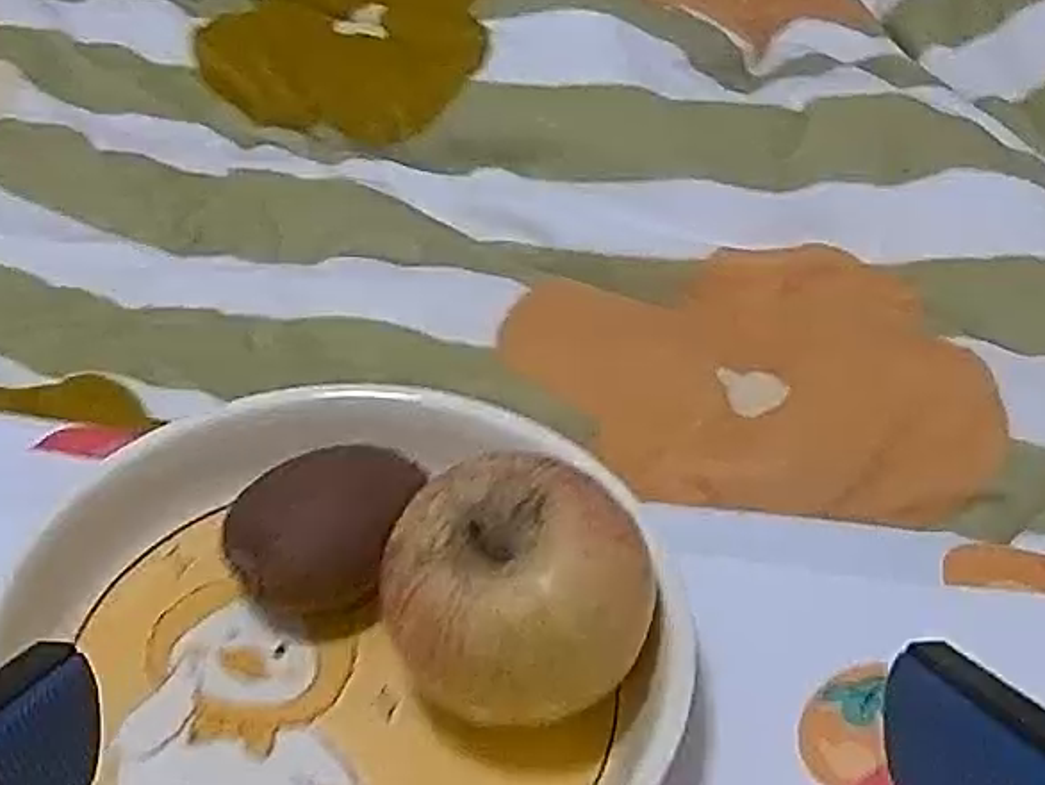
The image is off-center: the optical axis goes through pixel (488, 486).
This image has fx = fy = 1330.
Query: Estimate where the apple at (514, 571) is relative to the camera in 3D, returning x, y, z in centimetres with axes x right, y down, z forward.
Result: (0.9, 5.5, 32.7)
